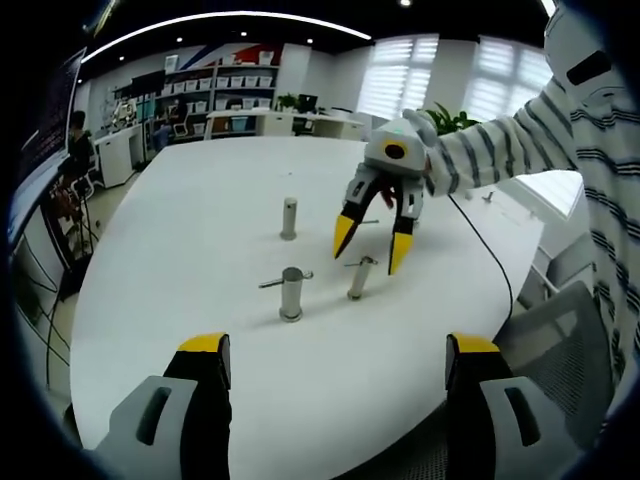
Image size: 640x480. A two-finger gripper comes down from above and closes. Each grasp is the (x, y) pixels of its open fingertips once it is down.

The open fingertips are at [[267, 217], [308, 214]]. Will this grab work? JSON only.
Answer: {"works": true}

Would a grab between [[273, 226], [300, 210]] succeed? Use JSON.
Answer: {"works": true}

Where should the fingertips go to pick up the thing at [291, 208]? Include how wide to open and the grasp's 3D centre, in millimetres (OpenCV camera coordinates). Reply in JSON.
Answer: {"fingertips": [[273, 218], [304, 218]], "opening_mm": 46, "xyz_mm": [-68, -40, 314]}

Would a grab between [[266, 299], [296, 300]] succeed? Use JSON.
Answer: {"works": false, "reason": "too_narrow"}

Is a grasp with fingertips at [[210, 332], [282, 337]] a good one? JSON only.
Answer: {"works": false, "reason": "misses"}

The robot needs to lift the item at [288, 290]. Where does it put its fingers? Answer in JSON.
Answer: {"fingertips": [[253, 297], [308, 296]]}

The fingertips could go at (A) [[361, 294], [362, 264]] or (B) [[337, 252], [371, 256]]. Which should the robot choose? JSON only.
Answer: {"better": "A", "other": "misses"}

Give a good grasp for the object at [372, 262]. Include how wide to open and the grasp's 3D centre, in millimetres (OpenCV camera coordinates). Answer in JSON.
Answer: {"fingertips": [[352, 269], [370, 287]], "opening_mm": 33, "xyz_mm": [32, 39, 245]}

